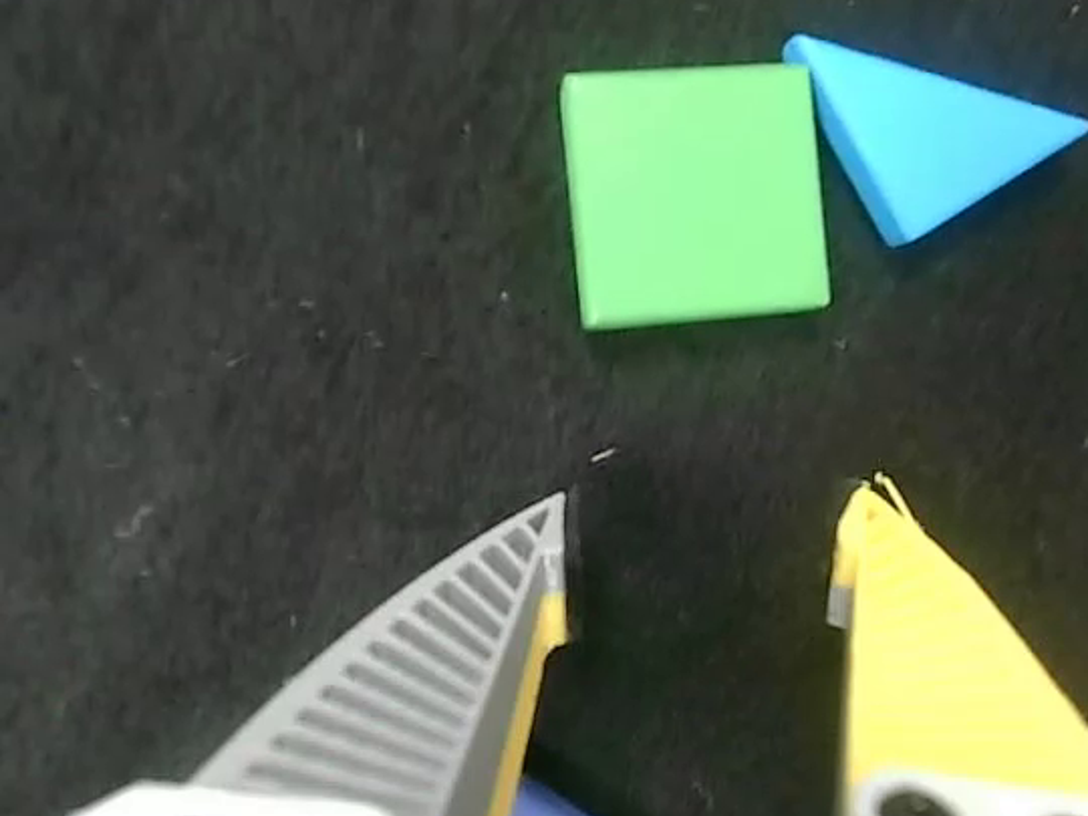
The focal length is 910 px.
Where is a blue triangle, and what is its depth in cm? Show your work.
Location: (929, 144)
Edge pixels: (890, 242), (941, 76)
Size in the image = √((941 − 890)² + (242 − 76)²) = 174 px
Actual size ≈ 2.6 cm
Depth = focal length × actual size / size in the image = 910 × 2.6 / 174 = 13.6 cm
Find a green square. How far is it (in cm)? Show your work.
Location: (692, 164)
Edge pixels: (683, 69), (706, 319)
Size in the image = √((706 − 683)² + (319 − 69)²) = 251 px
Actual size ≈ 3.6 cm
Depth = focal length × actual size / size in the image = 910 × 3.6 / 251 = 13.1 cm
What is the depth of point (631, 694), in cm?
14.2
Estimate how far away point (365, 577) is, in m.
0.14
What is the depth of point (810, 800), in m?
0.14
